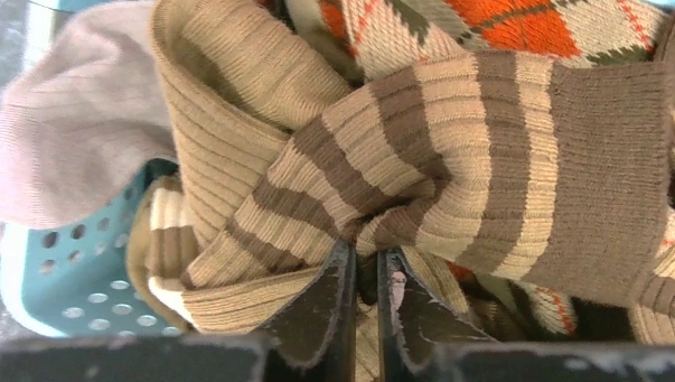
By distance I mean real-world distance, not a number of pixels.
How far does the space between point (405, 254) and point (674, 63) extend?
0.097 m

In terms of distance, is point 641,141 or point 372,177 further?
point 372,177

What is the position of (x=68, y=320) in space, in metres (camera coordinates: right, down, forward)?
(-0.127, 0.061, 0.239)

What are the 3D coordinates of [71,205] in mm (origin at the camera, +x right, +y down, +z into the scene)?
(-103, 6, 195)

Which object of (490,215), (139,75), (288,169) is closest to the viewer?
(490,215)

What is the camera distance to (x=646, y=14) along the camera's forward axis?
13.5cm

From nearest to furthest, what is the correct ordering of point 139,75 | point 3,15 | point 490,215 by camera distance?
point 490,215, point 139,75, point 3,15

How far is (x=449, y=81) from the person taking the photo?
11.3 centimetres

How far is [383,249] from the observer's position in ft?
0.419

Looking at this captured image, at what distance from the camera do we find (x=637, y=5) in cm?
13.5

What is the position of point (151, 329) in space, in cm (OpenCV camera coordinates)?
(-9.2, 6.9, 24.8)

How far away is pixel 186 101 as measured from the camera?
0.135 meters

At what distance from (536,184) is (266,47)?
0.080 metres

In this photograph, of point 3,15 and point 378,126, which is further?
point 3,15

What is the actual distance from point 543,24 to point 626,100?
4.3 centimetres

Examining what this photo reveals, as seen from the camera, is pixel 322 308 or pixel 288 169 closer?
pixel 322 308

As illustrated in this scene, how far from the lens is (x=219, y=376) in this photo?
33 mm

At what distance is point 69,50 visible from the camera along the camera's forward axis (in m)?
0.201

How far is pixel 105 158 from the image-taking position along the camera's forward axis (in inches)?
7.99

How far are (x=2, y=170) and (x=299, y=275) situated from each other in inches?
5.18

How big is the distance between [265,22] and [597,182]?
3.77 inches

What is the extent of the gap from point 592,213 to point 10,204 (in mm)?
204

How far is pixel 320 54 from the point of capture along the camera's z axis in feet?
0.456
